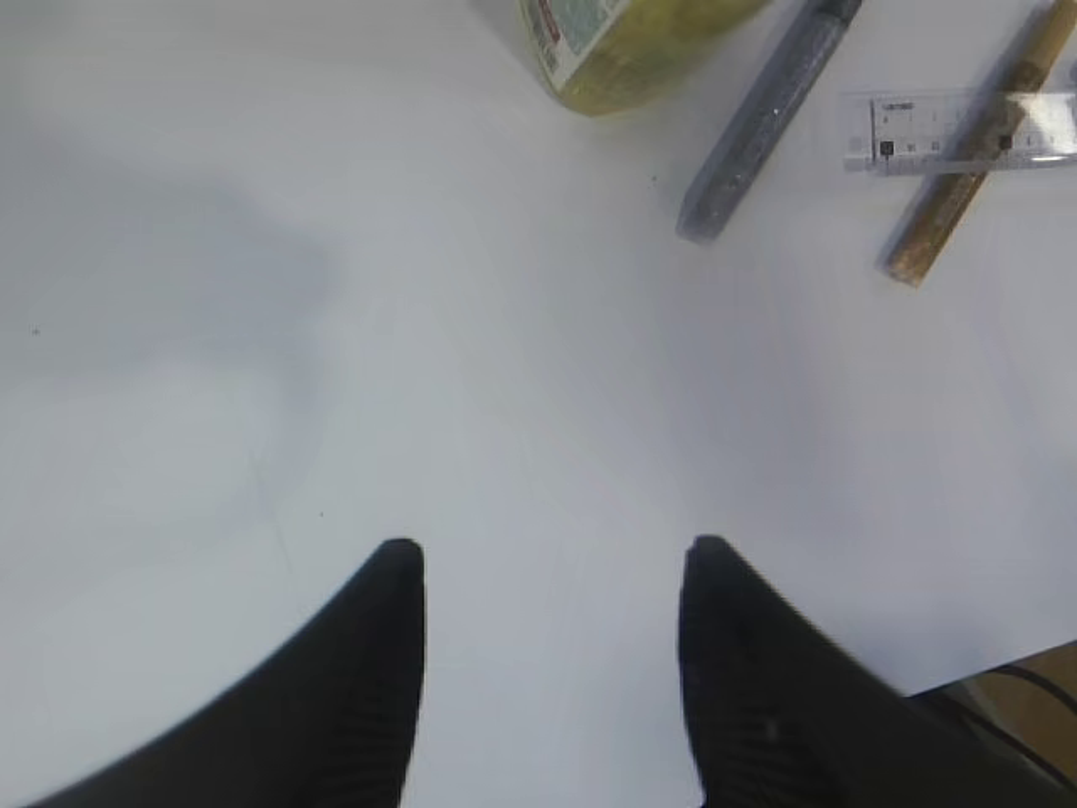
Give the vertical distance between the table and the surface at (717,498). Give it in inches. 0.0 in
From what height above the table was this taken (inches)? 12.0 in
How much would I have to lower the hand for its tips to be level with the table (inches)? 7.4 in
